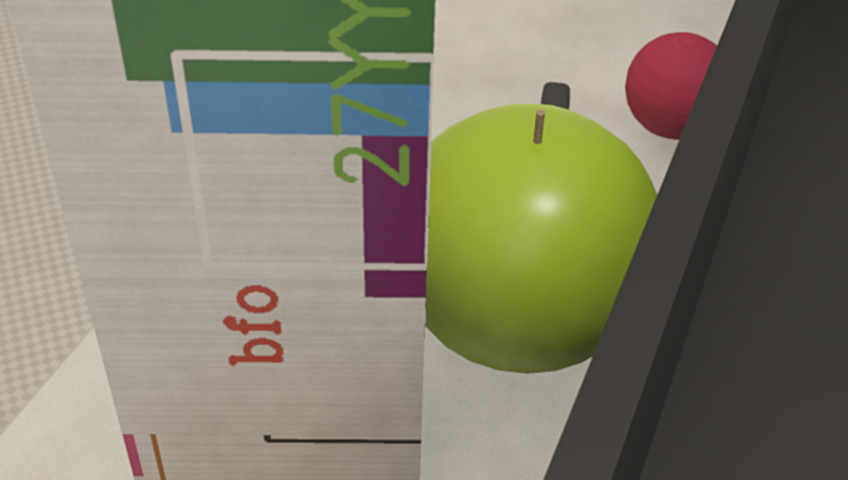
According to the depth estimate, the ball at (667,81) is 421 mm from the camera.
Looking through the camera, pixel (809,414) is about 353 mm away.
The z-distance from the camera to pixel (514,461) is 342 mm.
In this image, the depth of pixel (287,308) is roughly 232 mm.
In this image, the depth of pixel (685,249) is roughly 235 mm.
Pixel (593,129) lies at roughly 339 mm from the camera.
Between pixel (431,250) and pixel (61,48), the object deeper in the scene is pixel (431,250).
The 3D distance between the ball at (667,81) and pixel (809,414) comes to 131 mm.
